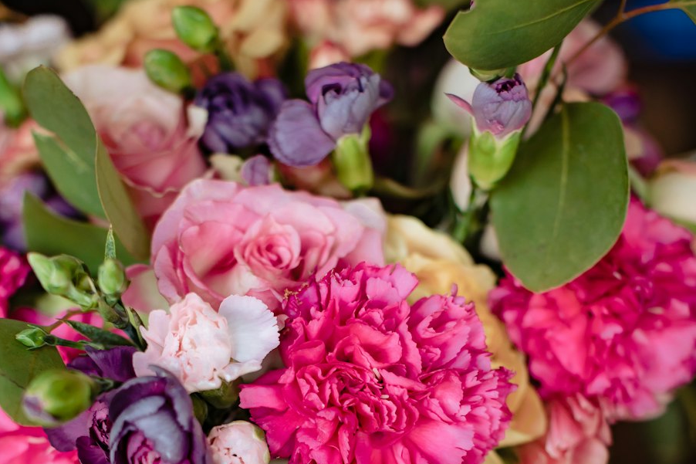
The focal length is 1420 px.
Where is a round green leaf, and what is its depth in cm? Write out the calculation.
Position in the image: (564, 197)
Edge pixels: (527, 287), (599, 104)
Span in pixels = √((599 − 527)² + (287 − 104)²) = 197 px
Physical span ≈ 5.5 cm
Distance = focal length × physical span / span in pixels = 1420 × 5.5 / 197 = 39.6 cm
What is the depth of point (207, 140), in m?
0.413
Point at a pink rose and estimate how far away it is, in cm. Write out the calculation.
Position in the image: (258, 239)
Edge pixels: (152, 248), (383, 229)
Span in pixels = √((383 − 152)² + (248 − 229)²) = 232 px
Physical span ≈ 6.2 cm
Distance = focal length × physical span / span in pixels = 1420 × 6.2 / 232 = 37.9 cm
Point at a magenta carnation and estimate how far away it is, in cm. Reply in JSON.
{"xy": [380, 398], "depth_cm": 35.1}
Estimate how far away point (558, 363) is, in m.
0.400
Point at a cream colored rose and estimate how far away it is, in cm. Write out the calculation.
Position in the image: (474, 287)
Edge pixels: (409, 216), (540, 434)
Span in pixels = √((540 − 409)² + (434 − 216)²) = 254 px
Physical span ≈ 7.2 cm
Distance = focal length × physical span / span in pixels = 1420 × 7.2 / 254 = 40.3 cm
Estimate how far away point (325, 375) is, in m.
0.354
